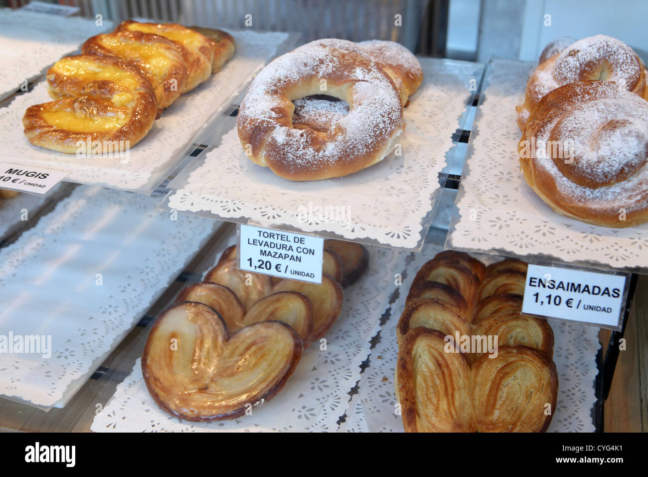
Input: distance from the spot at 347,410 to the heart-shaped puff pastry at 216,362, in millimeters? Roughly is fine. Answer in JSON.
Output: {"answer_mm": 112}
Input: Estimate the camera's range to the heart-shaped puff pastry at 216,362. Answer in millimeters. Roughly is fine. Answer in JSON.
Output: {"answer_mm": 734}
Input: What is the depth value of the white price card at 574,295, in millimeters? Roughly is fine. Answer in JSON.
Output: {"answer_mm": 648}
Input: I want to know how far the spot at 284,159 is from the camera. Answer in millimeters. Roughly is fine. Answer in JSON.
Output: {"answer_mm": 691}
Input: Check: the spot at 503,353 nearer than 300 millimetres to camera? Answer in JSON.
Output: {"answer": false}
